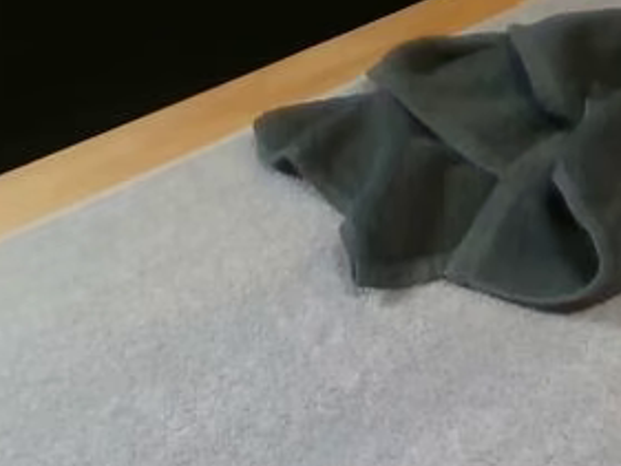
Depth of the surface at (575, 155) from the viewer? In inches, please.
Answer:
approx. 23.8in
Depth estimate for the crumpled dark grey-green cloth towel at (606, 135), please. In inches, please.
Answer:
approx. 23.9in
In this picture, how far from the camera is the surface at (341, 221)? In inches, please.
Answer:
approx. 26.2in
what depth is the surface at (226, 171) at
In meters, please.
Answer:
approx. 0.708m
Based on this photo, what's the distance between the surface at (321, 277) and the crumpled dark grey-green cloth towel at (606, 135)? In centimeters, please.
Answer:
approx. 14.7cm
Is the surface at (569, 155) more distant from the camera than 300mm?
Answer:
yes
